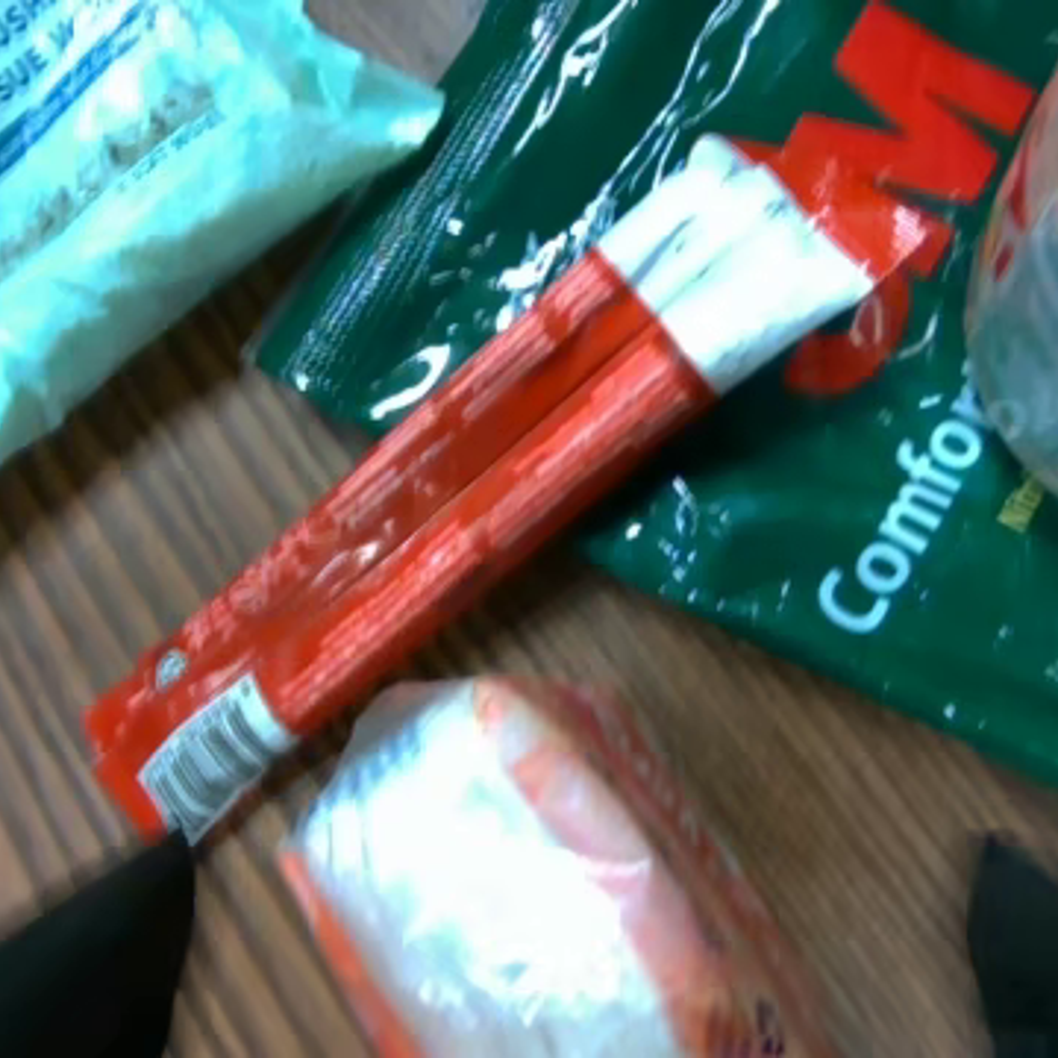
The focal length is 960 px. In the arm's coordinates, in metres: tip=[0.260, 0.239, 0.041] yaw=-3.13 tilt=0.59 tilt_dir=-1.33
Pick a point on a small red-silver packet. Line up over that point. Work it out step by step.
Small red-silver packet: at (536, 912)
Where the gripper would land: (579, 877)
Error right in the image ≈ -0.001 m
Error up in the image ≈ 0.001 m
Image right, in the arm's axes = (cos(yaw), sin(yaw)) = (cos(-3.13), sin(-3.13)) = (-1.000, -0.012)
Image up, in the arm's axes = (-sin(yaw), cos(yaw)) = (0.012, -1.000)
Move = error right × image right + error up × image up = -0.001 × (-1.000, -0.012) + 0.001 × (0.012, -1.000) = (0.001, -0.001) m
Goal = tip + move = (0.260, 0.239) + (0.001, -0.001) = (0.261, 0.238) m
Distance to move = √(0.001² + (-0.001)²) = 0.001 m
Lined up already (within 0.02 m)? 0.001 < 0.02, so yes
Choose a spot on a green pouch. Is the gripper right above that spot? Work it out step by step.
Green pouch: at (841, 524)
Where the gripper would land: (579, 877)
Error right in the image ≈ 0.030 m
Error up in the image ≈ 0.041 m
Image right, in the arm's axes = (cos(yaw), sin(yaw)) = (cos(-3.13), sin(-3.13)) = (-1.000, -0.012)
Image up, in the arm's axes = (-sin(yaw), cos(yaw)) = (0.012, -1.000)
Move = error right × image right + error up × image up = 0.030 × (-1.000, -0.012) + 0.041 × (0.012, -1.000) = (-0.030, -0.041) m
Goal = tip + move = (0.260, 0.239) + (-0.030, -0.041) = (0.230, 0.198) m
Distance to move = √((-0.030)² + (-0.041)²) = 0.051 m
Lined up (within 0.02 m)? 0.051 ≥ 0.02, so no
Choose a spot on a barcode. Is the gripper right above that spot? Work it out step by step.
Barcode: at (210, 765)
Where the gripper would land: (579, 877)
Error right in the image ≈ -0.066 m
Error up in the image ≈ 0.005 m
Image right, in the arm's axes = (cos(yaw), sin(yaw)) = (cos(-3.13), sin(-3.13)) = (-1.000, -0.012)
Image up, in the arm's axes = (-sin(yaw), cos(yaw)) = (0.012, -1.000)
Move = error right × image right + error up × image up = -0.066 × (-1.000, -0.012) + 0.005 × (0.012, -1.000) = (0.066, -0.004) m
Goal = tip + move = (0.260, 0.239) + (0.066, -0.004) = (0.326, 0.235) m
Distance to move = √(0.066² + (-0.004)²) = 0.066 m
Lined up (within 0.02 m)? 0.066 ≥ 0.02, so no
